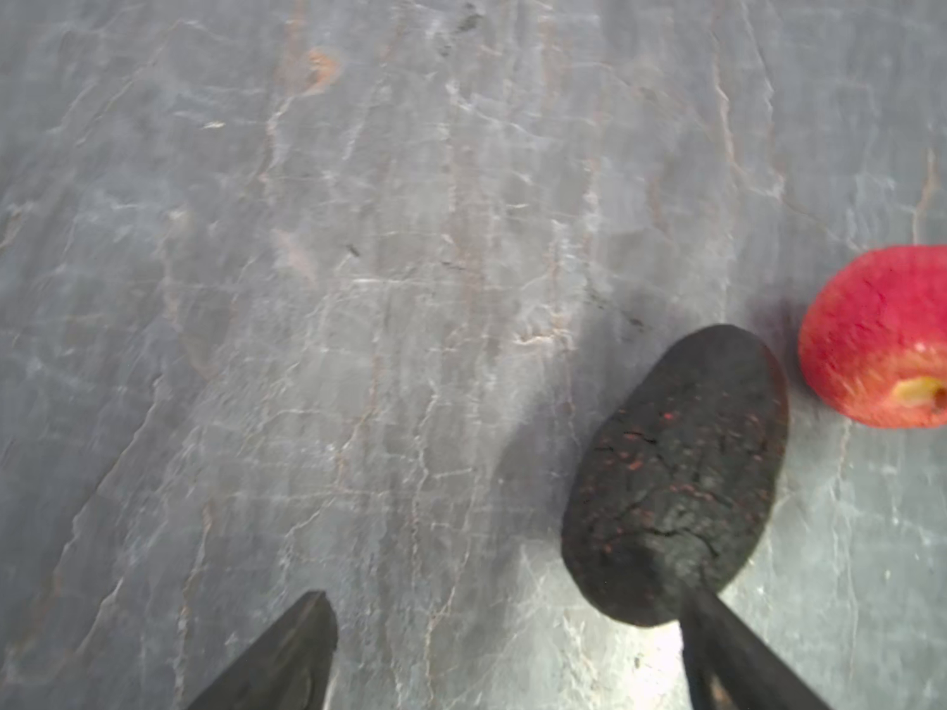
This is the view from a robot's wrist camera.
If the image were rotated 180 degrees, which side of the dark avocado would the red apple be on, right or left?

Left

To look directly at the red apple, should a person facing the camera head-on turn left or right?

Left

Which is safer from a crop that removes the bottom part of the photo, the red apple or the dark avocado?

The red apple

If the left half of the photo were blacked out, could you still see the dark avocado?

Yes

